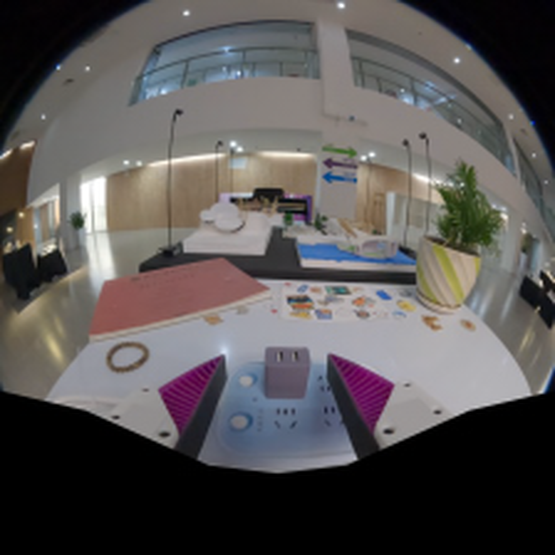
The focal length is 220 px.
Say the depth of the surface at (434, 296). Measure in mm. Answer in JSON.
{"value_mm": 384}
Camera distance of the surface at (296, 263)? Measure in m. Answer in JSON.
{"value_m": 0.726}
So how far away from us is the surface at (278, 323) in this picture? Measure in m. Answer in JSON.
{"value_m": 0.370}
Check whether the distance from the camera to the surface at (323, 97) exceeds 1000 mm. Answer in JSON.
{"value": true}
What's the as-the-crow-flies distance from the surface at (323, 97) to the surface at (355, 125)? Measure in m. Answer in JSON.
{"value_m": 0.712}
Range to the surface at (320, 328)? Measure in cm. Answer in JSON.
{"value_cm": 35.7}
